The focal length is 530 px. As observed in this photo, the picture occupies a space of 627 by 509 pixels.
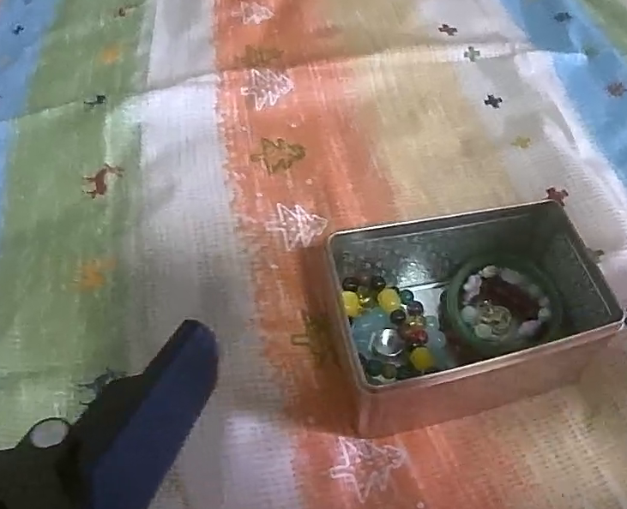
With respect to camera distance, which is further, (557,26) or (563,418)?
(557,26)

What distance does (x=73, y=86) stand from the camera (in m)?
0.432

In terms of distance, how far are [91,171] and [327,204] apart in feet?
0.606

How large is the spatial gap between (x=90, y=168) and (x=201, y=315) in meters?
0.160

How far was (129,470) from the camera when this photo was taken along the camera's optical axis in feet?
0.277

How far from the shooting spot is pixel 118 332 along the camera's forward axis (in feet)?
1.001

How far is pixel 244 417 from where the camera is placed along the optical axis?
0.904 ft

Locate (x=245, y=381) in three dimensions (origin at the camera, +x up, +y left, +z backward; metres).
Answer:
(-0.071, 0.039, -0.288)

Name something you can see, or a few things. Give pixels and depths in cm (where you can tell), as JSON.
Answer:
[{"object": "striped cloth", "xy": [333, 44], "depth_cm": 46.0}, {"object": "open rectangular metal tin", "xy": [577, 251], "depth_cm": 26.9}, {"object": "green bangle", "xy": [457, 341]}]

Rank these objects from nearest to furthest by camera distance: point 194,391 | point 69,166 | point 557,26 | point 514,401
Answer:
point 194,391 → point 514,401 → point 69,166 → point 557,26

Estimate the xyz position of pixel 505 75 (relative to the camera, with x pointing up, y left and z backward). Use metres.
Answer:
(0.162, -0.172, -0.436)

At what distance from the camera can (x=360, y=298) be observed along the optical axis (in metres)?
0.306

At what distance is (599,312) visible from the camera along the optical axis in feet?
0.832

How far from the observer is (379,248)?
29.0 centimetres

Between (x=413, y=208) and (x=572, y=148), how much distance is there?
15.4 centimetres

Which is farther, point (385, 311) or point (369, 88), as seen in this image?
point (369, 88)

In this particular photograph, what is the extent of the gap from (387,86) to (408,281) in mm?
197

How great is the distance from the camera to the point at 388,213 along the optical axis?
36.5cm
